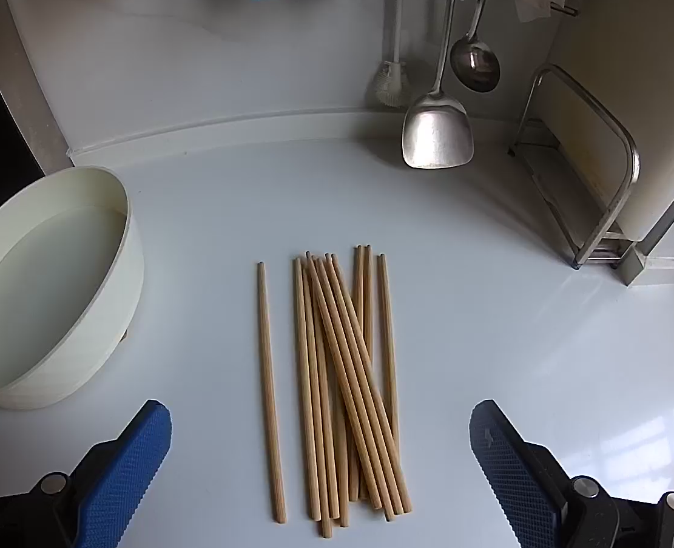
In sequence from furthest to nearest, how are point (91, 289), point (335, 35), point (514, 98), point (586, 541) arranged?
point (514, 98) → point (335, 35) → point (91, 289) → point (586, 541)

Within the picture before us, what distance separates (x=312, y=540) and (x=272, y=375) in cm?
13.8

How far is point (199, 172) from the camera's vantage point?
0.460 metres

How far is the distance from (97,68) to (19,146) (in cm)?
14.6

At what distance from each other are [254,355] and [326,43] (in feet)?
1.215

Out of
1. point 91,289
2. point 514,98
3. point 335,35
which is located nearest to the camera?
point 91,289

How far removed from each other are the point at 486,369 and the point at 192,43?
48.4cm

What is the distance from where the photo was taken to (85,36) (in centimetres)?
32.2

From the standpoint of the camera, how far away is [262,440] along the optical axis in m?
0.266

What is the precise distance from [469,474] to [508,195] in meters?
0.341

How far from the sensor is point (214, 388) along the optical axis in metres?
0.291

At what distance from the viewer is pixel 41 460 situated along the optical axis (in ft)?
0.763

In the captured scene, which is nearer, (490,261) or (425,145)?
(490,261)

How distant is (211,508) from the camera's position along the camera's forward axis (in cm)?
22.9

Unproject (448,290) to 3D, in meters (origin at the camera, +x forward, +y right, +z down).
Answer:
(0.353, 0.108, 0.015)

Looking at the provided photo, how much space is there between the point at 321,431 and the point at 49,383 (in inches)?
9.04

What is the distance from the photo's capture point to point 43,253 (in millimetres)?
350

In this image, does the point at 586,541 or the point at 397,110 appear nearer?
the point at 586,541

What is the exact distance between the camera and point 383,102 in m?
0.453

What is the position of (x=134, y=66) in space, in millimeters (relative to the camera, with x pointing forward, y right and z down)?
(379, -255, -276)

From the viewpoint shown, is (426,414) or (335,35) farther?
(335,35)

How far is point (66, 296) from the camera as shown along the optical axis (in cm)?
31.5

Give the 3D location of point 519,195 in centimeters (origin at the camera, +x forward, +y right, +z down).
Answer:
(44.3, 23.8, -10.6)
